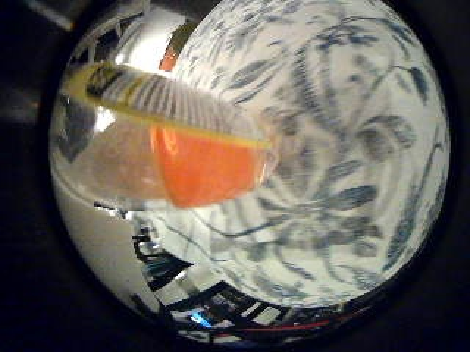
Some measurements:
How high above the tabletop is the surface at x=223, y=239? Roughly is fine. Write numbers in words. twenty millimetres
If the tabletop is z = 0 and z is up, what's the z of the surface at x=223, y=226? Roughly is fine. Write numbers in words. eighteen millimetres
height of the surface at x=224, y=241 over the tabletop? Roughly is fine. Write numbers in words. twenty millimetres
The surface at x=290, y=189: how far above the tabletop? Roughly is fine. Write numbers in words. zero millimetres
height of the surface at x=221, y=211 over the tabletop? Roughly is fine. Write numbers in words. seventeen millimetres
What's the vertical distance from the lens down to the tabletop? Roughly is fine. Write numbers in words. eighty-two millimetres
